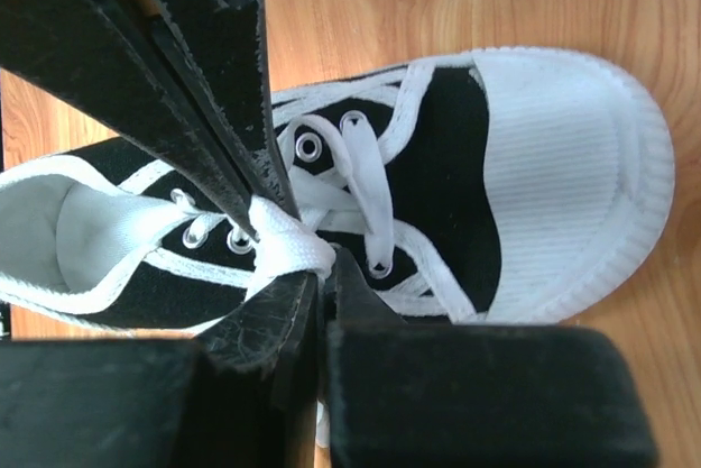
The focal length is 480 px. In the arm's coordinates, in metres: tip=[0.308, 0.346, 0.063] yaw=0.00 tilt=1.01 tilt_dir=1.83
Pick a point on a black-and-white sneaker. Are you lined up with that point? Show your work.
Black-and-white sneaker: pixel (491, 199)
Spot straight below the gripper: (327, 254)
Offset right in the image ≈ 0.049 m
Offset up in the image ≈ 0.016 m
Image right, in the arm's axes = (cos(yaw), sin(yaw)) = (cos(0.00), sin(0.00)) = (1.000, 0.000)
Image up, in the arm's axes = (-sin(yaw), cos(yaw)) = (0.000, 1.000)
Move = offset right × image right + offset up × image up = 0.049 × (1.000, 0.000) + 0.016 × (0.000, 1.000) = (0.049, 0.016) m
Goal = tip + move = (0.308, 0.346) + (0.049, 0.016) = (0.357, 0.362) m
Length of the move = √(0.049² + 0.016²) = 0.052 m
Lined up (within 0.02 m)? 0.052 ≥ 0.02, so no
